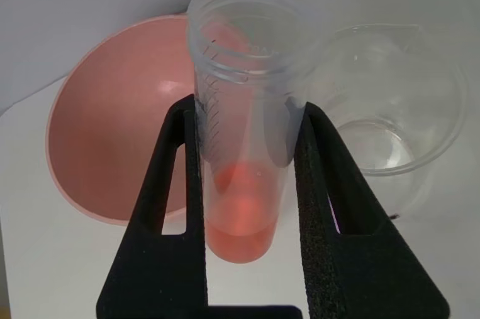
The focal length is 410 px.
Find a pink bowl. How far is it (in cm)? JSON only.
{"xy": [131, 78], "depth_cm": 32.2}
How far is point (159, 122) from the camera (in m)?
0.332
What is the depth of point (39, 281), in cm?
31.9
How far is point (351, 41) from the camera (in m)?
0.325
